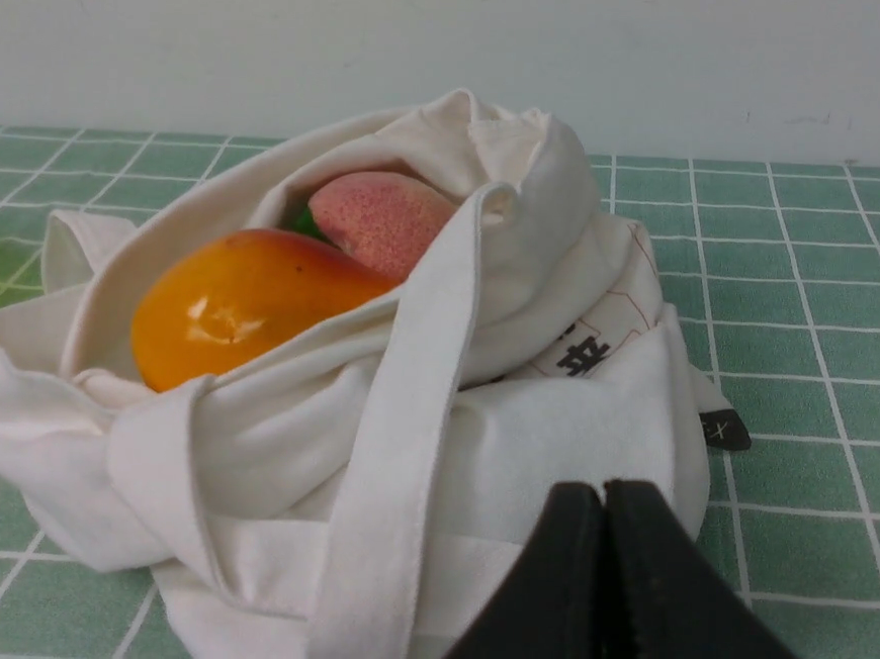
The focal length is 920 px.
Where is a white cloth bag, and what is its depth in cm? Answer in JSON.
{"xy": [534, 438], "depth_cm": 25.1}
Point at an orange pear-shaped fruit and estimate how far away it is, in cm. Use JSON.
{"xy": [240, 300], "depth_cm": 28.1}
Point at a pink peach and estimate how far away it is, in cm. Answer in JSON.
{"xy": [382, 220], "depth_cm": 34.6}
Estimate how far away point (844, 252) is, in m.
0.502
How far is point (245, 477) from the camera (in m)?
0.250
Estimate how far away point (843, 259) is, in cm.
49.6
